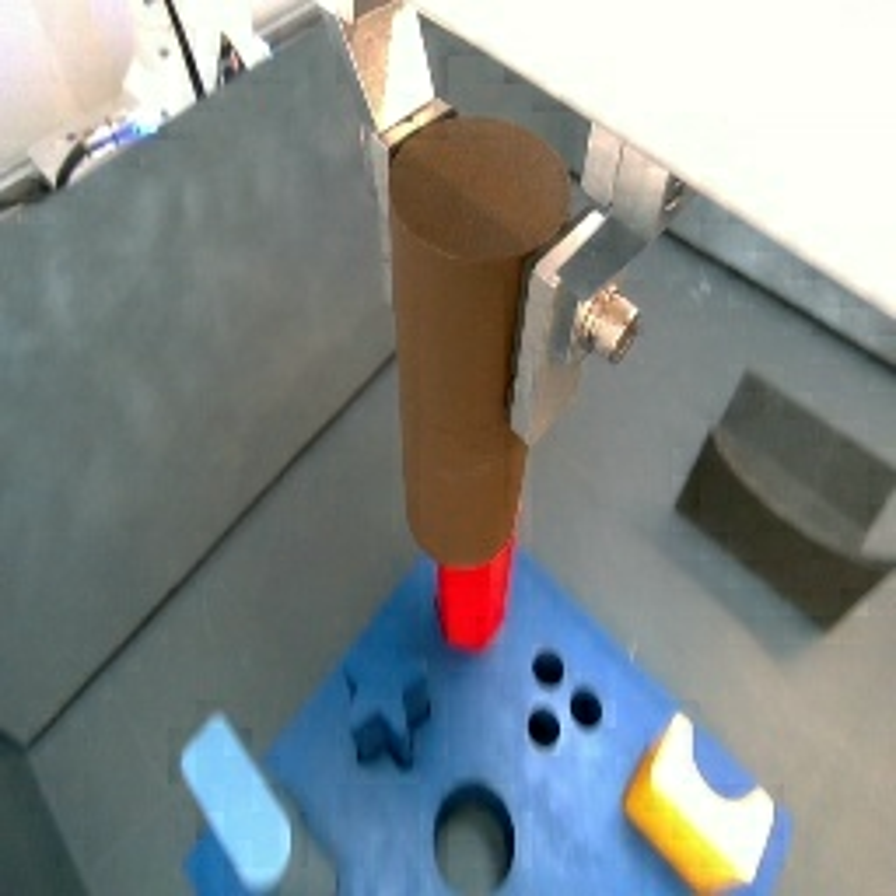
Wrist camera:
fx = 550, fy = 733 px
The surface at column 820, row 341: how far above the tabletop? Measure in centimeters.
About 0.0 centimeters
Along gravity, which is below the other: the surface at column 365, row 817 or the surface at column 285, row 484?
The surface at column 285, row 484
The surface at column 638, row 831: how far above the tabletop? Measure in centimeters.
About 5.1 centimeters
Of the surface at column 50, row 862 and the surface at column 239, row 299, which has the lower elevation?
The surface at column 50, row 862
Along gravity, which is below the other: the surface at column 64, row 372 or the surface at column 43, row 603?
The surface at column 43, row 603
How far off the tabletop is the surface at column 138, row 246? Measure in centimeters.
About 13.0 centimeters
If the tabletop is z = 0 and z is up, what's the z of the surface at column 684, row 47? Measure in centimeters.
About 33.8 centimeters
